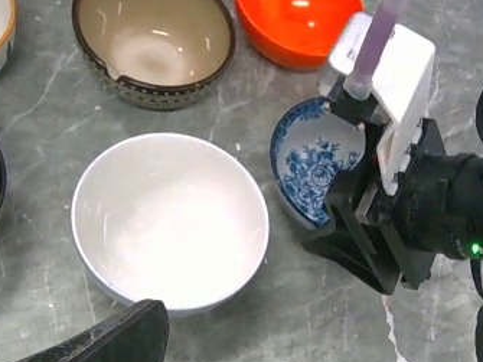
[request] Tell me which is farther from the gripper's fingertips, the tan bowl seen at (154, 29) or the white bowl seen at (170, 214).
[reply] The tan bowl.
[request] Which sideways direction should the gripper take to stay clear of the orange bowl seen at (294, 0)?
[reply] Right.
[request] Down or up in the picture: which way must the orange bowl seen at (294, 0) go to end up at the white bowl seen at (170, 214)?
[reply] Down.
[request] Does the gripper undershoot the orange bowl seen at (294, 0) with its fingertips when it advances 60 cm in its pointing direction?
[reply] No.
